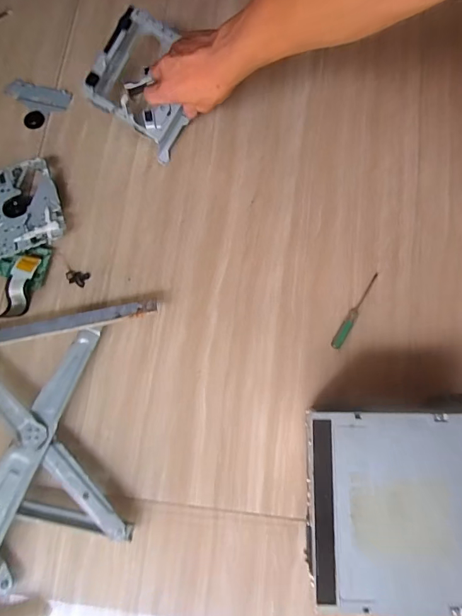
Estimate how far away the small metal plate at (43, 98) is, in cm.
58.1
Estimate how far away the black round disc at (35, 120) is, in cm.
57.3
